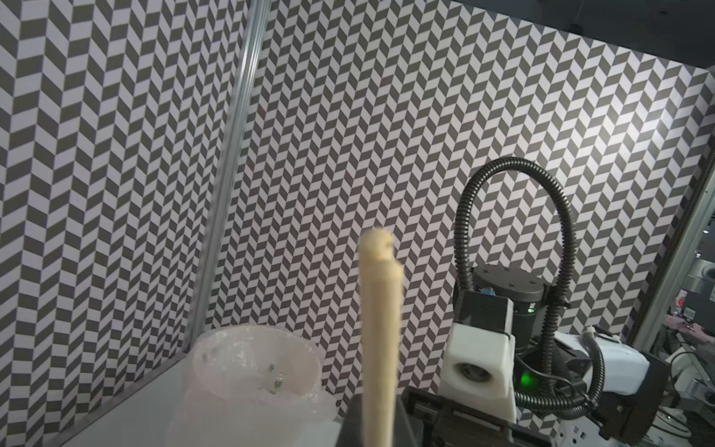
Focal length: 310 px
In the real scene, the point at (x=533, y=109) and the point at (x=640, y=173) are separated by 9.4 inches, point to point.
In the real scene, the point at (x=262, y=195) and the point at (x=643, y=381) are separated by 29.1 inches, point to point.
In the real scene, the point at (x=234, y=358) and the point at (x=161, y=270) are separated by 10.8 inches, point to point.
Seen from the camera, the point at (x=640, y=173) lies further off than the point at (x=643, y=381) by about 8.8 inches.
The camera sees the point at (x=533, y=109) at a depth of 25.2 inches.
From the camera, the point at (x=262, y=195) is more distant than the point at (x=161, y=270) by 4.0 inches.
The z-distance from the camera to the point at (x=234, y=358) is 20.5 inches.
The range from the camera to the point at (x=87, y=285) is 19.9 inches.
